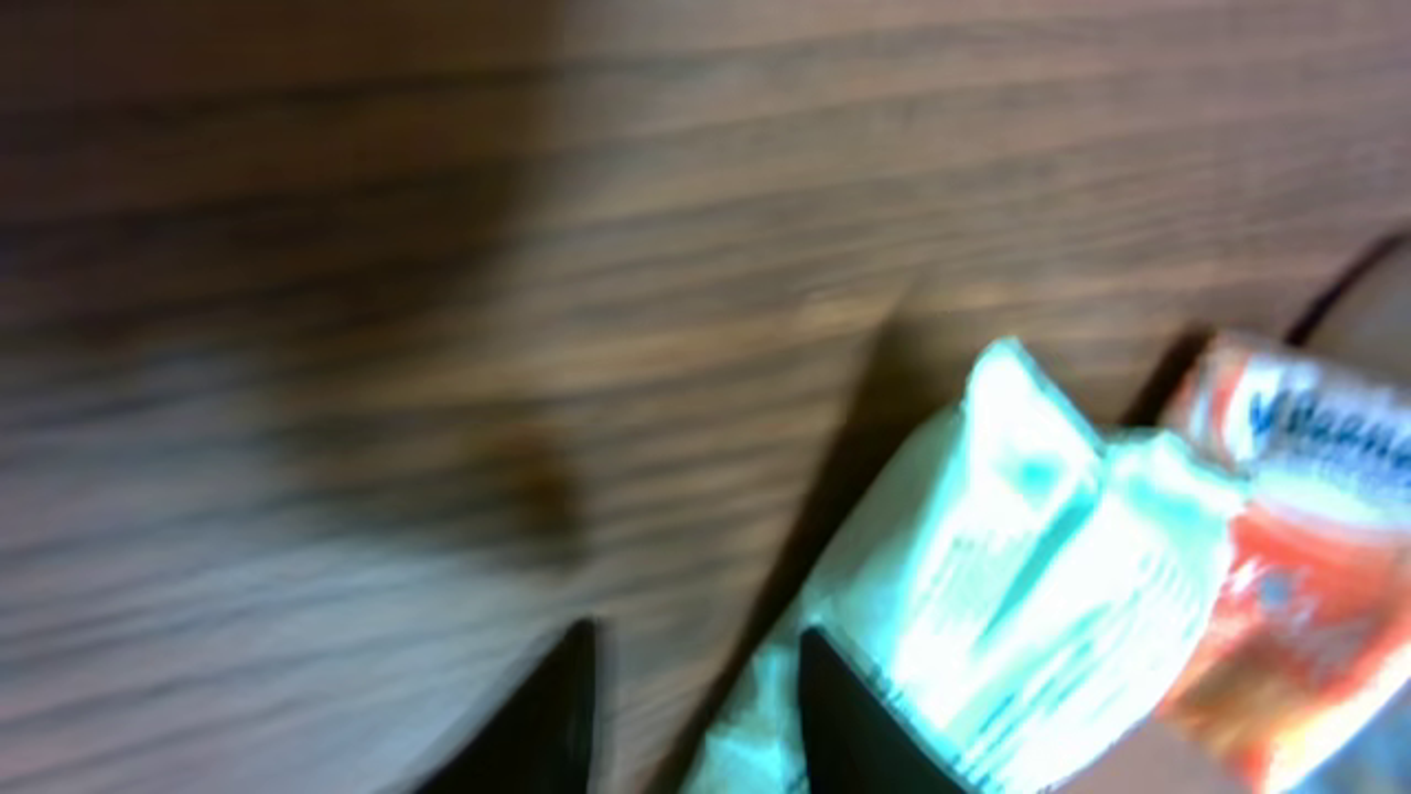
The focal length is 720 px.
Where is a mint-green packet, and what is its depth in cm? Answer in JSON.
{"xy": [1010, 587], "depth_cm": 10.6}
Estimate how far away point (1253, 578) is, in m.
0.13
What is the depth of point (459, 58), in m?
0.06
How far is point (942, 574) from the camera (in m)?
0.10
